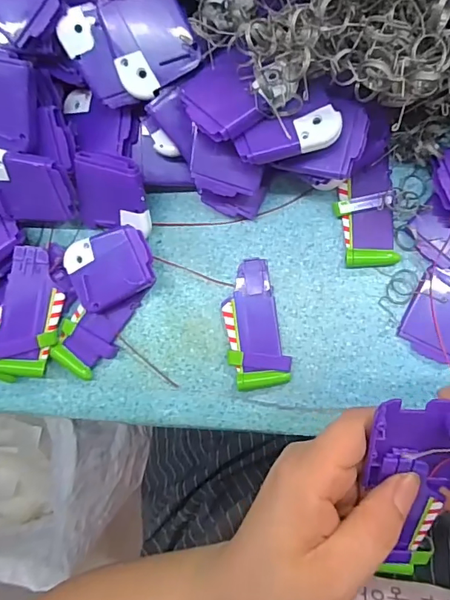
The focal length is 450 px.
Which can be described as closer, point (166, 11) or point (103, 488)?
point (166, 11)

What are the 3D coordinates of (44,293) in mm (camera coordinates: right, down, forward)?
(-127, -7, 343)

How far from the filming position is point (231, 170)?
29.1cm

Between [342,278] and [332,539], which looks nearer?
[332,539]

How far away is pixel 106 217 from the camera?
0.34m

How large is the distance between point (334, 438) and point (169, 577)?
12.3cm

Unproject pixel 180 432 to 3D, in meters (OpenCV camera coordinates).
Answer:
(-0.044, 0.141, 0.509)

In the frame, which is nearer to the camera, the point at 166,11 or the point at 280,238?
the point at 166,11

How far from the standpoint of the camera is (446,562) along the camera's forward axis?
0.29 meters

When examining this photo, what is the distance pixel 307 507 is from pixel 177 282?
7.51 inches

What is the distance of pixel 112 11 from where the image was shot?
0.880 ft

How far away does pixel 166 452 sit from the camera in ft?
1.69

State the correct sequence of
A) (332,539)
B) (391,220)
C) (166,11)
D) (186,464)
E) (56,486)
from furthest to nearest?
(56,486)
(186,464)
(391,220)
(166,11)
(332,539)

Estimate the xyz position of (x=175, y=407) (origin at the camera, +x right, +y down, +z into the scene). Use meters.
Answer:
(-0.033, 0.076, 0.341)

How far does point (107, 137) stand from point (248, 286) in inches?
5.59

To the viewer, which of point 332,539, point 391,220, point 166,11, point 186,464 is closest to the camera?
point 332,539

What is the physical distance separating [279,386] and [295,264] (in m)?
0.09

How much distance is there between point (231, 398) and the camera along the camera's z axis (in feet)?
1.09

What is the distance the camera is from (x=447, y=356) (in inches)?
11.70

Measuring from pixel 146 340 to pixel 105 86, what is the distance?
17.5 cm

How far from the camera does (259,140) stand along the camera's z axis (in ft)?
0.85

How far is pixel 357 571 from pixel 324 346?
151 mm

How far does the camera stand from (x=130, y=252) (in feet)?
1.06
